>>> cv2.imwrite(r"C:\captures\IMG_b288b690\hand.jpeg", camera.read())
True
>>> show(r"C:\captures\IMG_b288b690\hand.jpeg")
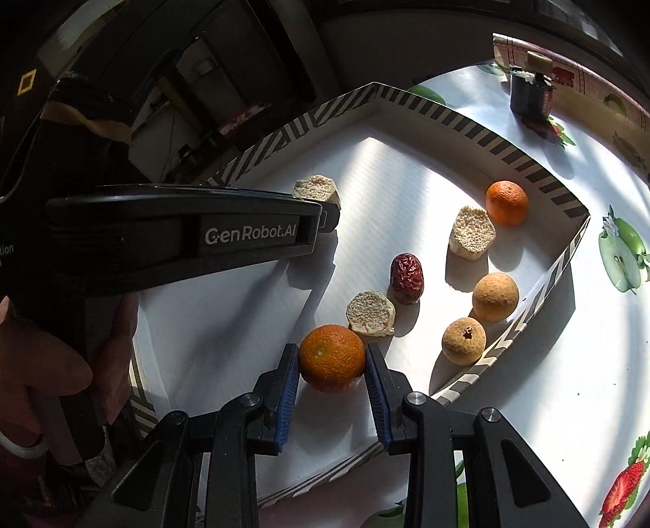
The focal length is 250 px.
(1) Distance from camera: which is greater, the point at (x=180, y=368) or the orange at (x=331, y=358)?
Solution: The point at (x=180, y=368).
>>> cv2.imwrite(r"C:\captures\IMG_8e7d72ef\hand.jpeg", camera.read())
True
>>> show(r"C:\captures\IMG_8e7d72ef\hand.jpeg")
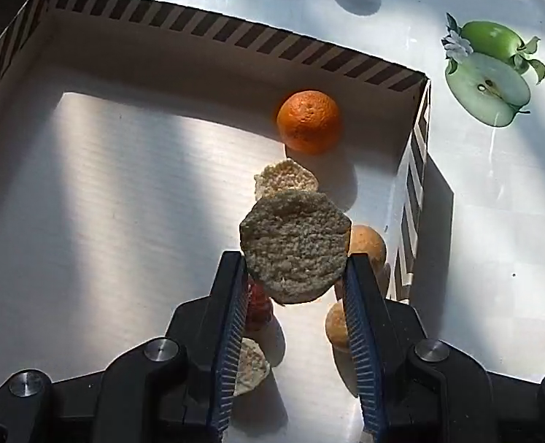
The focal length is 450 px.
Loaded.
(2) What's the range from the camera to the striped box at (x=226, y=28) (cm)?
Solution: 21.1cm.
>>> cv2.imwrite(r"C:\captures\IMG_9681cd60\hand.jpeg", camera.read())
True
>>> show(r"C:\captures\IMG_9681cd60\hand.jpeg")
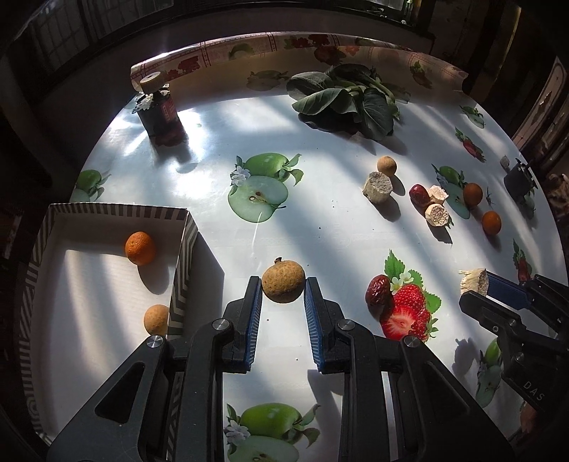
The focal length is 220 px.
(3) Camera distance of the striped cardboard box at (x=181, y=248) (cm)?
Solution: 15.6cm.
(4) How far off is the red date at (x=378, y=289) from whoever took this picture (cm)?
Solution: 16.3cm.
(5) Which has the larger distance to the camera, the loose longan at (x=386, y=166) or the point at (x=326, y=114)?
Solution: The point at (x=326, y=114).
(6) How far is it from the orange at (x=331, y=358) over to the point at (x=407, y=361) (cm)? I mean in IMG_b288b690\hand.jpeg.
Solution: 4.7cm.
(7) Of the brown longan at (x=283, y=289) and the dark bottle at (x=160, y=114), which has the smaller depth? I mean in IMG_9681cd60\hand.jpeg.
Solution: The brown longan.
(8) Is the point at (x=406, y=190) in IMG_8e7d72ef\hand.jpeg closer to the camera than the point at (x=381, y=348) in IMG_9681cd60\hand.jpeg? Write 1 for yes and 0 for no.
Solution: 0
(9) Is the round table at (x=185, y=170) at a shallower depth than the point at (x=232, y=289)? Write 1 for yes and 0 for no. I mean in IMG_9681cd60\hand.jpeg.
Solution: 0
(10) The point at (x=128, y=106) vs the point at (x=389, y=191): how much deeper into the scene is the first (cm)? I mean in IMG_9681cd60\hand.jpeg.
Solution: 9.6cm.
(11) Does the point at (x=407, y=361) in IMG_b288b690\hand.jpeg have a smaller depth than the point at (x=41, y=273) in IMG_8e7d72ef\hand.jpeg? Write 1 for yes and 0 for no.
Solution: 1
